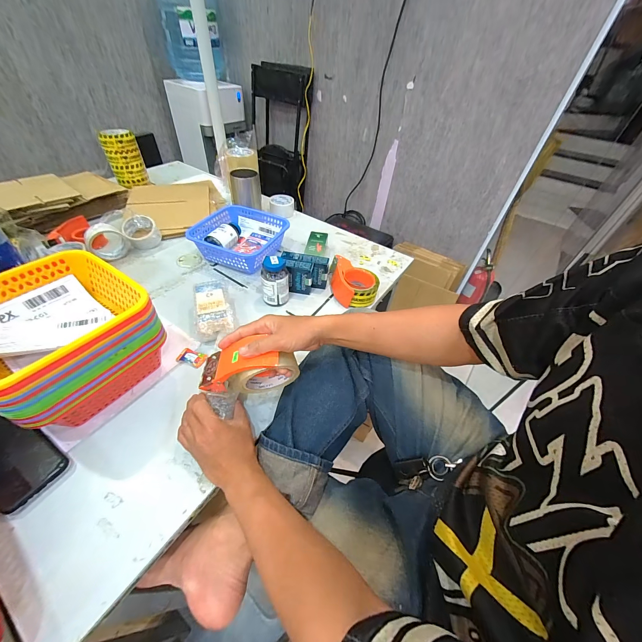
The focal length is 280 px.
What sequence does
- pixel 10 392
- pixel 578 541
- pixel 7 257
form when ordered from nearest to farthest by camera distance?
pixel 578 541
pixel 10 392
pixel 7 257

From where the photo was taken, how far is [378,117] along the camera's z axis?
1306mm

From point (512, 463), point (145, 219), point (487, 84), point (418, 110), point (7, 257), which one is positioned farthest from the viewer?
point (418, 110)

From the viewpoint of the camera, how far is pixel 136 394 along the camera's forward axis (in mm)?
509

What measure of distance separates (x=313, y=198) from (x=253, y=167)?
35.49 inches

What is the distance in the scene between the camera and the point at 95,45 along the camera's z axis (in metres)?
1.286

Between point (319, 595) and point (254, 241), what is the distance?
2.625ft

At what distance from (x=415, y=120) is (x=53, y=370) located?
151.3 cm

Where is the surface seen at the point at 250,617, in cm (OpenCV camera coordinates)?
(-22.1, 92.3, 87.1)

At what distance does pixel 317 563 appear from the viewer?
28.5 cm

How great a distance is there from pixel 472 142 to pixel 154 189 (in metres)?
1.273

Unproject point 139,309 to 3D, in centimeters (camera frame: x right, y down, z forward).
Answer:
(-27.8, -1.8, 43.0)

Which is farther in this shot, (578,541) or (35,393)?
(35,393)

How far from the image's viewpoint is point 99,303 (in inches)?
20.76

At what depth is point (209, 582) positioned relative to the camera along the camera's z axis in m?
0.369

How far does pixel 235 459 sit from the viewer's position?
396 millimetres

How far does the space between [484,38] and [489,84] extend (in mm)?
141

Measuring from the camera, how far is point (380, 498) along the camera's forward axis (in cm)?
44.3

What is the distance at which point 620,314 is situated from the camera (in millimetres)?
225

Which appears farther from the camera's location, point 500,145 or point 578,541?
point 500,145

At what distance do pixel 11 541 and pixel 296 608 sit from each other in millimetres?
401

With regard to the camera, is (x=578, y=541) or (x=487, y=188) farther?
(x=487, y=188)

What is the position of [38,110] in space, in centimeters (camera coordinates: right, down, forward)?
(-123.7, -92.5, 122.7)
